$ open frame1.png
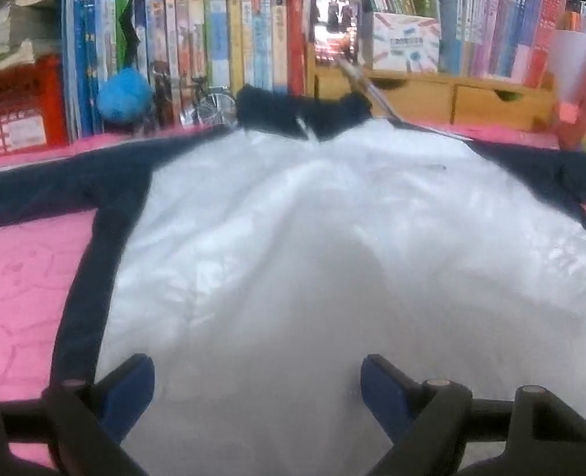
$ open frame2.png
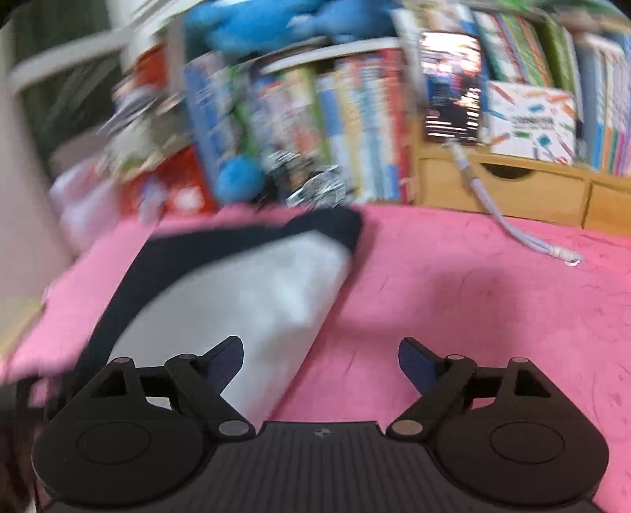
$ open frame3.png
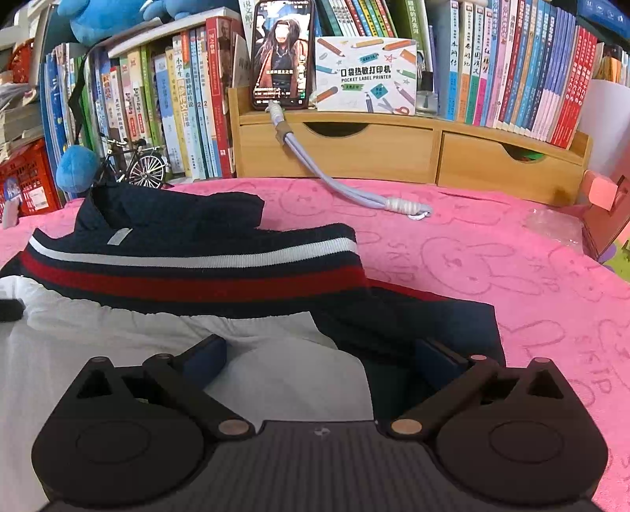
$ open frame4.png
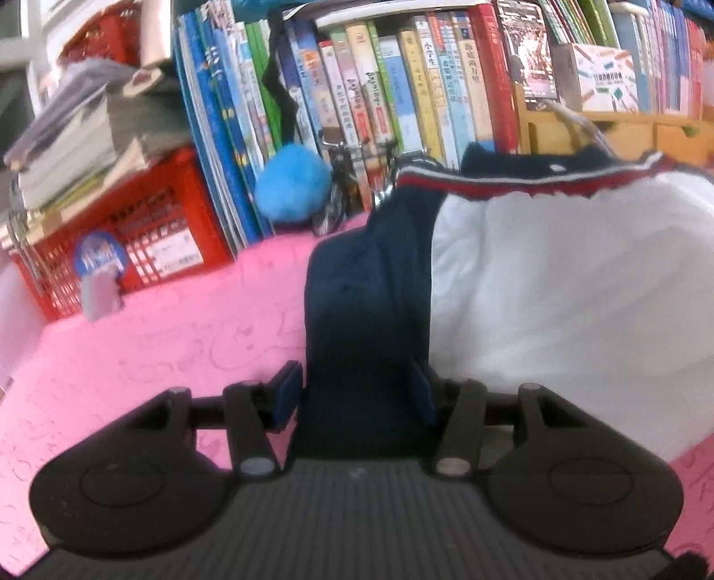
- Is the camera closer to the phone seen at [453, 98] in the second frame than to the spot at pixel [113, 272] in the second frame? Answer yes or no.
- Yes
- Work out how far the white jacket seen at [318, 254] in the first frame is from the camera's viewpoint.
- ~287 mm
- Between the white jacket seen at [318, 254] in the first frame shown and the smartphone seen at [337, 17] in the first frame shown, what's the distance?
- ~496 mm
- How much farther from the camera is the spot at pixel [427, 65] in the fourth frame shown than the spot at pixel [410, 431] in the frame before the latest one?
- 257 mm
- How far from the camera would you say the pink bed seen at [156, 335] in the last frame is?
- ~261 mm
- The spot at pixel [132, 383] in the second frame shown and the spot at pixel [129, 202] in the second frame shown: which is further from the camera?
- The spot at pixel [129, 202] in the second frame shown
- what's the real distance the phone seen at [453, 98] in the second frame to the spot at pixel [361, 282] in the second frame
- ~267 mm
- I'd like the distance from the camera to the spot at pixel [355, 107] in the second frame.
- ~374 mm
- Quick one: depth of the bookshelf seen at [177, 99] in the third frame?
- ~332 mm
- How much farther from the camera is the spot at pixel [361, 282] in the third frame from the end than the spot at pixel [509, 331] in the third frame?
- 104 mm
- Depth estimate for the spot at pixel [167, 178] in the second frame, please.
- ~518 mm
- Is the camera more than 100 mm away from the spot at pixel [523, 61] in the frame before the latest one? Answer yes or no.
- Yes
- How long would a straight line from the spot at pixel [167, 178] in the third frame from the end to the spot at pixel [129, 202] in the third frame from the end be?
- ~201 mm
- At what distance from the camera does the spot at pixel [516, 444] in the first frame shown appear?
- ~67 mm
